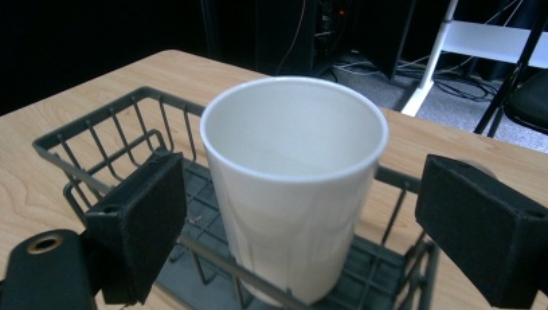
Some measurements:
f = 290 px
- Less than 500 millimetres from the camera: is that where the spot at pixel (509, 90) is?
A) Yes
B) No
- B) No
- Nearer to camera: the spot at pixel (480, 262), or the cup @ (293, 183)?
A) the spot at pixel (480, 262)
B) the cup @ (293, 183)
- A) the spot at pixel (480, 262)
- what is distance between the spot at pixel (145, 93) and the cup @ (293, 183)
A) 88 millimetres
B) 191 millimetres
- B) 191 millimetres
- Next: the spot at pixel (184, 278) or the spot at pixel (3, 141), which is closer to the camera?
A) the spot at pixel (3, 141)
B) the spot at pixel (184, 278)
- B) the spot at pixel (184, 278)
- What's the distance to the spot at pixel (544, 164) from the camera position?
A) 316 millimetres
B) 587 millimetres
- A) 316 millimetres
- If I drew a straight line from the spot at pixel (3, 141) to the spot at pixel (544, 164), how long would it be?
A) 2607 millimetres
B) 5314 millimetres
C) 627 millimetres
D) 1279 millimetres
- C) 627 millimetres
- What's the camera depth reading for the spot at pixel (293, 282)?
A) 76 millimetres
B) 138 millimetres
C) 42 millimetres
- B) 138 millimetres
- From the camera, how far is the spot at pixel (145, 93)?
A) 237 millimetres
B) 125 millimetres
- A) 237 millimetres
